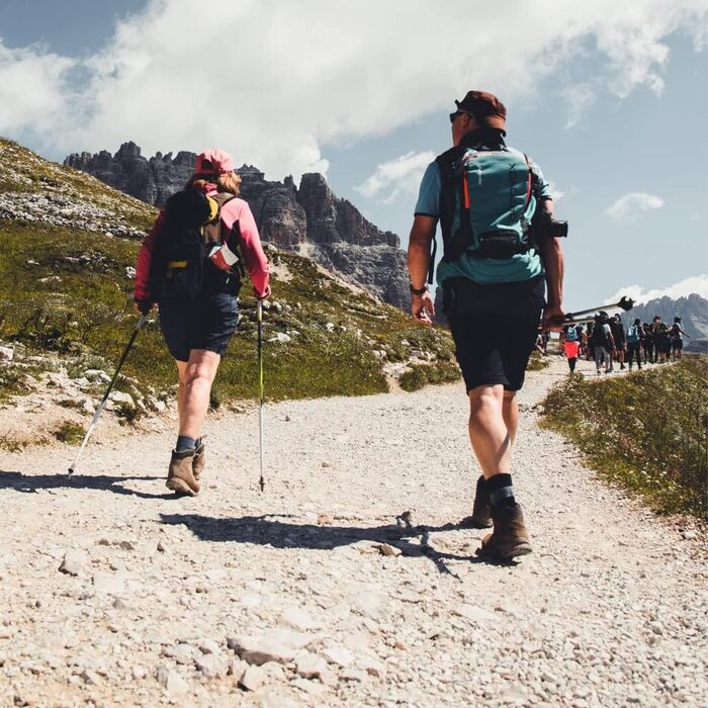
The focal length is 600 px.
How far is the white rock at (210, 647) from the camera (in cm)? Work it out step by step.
Endpoints: (199, 648), (219, 648)
True size ≈ 9.6 cm
Size in pixels = 219 − 199 = 20 px
Depth = focal length × true size / size in pixels = 600 × 9.6 / 20 = 288.0 cm
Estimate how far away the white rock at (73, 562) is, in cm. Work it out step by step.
Endpoints: (78, 549), (71, 575)
True size ≈ 16.3 cm
Size in pixels = √((78 − 71)² + (575 − 549)²) = 27 px
Depth = focal length × true size / size in pixels = 600 × 16.3 / 27 = 362.2 cm
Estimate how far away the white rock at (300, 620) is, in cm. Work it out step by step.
Endpoints: (280, 614), (317, 626)
True size ≈ 20.2 cm
Size in pixels = √((317 − 280)² + (626 − 614)²) = 39 px
Depth = focal length × true size / size in pixels = 600 × 20.2 / 39 = 310.8 cm
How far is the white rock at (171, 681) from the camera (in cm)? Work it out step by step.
Endpoints: (161, 667), (181, 694)
True size ≈ 14.4 cm
Size in pixels = √((181 − 161)² + (694 − 667)²) = 34 px
Depth = focal length × true size / size in pixels = 600 × 14.4 / 34 = 254.1 cm
